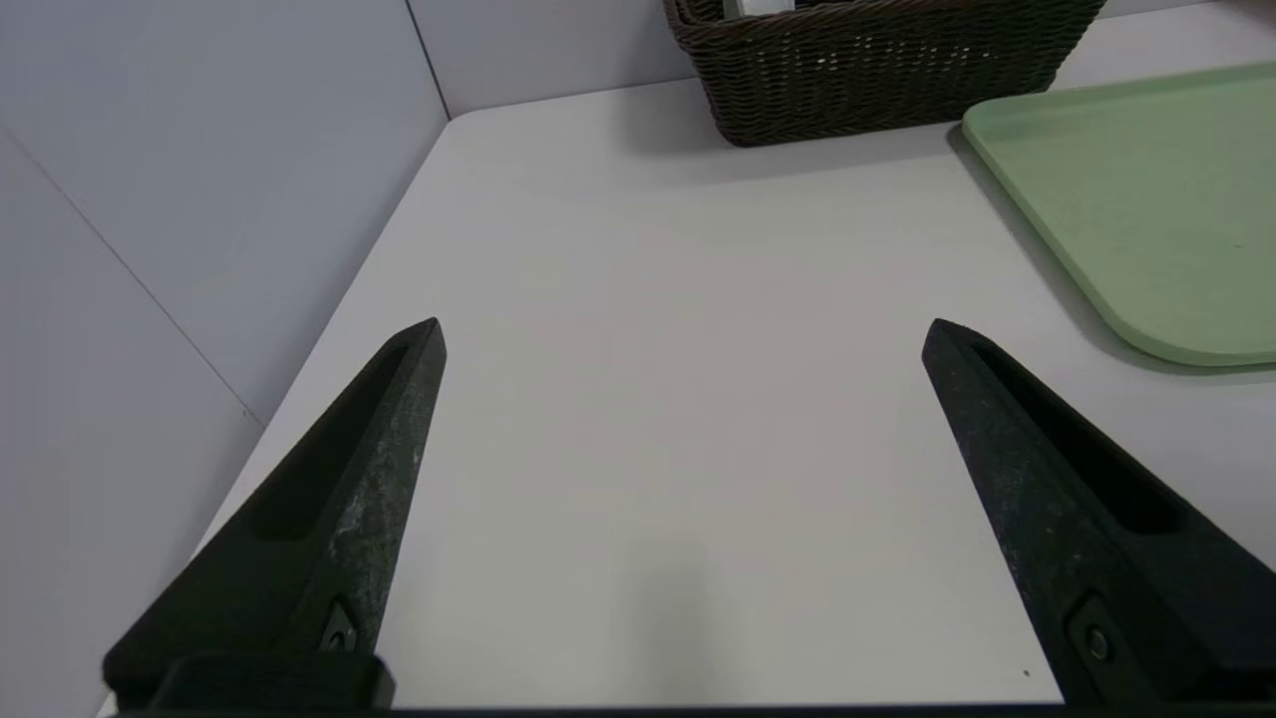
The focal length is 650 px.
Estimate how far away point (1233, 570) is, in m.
0.069
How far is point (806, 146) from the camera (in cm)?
47.5
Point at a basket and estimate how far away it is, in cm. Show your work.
Location: (852, 66)
Edges: (698, 73), (1055, 73)
Apparent size = 1055 - 698 = 357 px
Real size ~ 24.8 cm
Distance = focal length * real size / apparent size = 650 * 24.8 / 357 = 45.2 cm
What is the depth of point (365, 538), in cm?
8.4
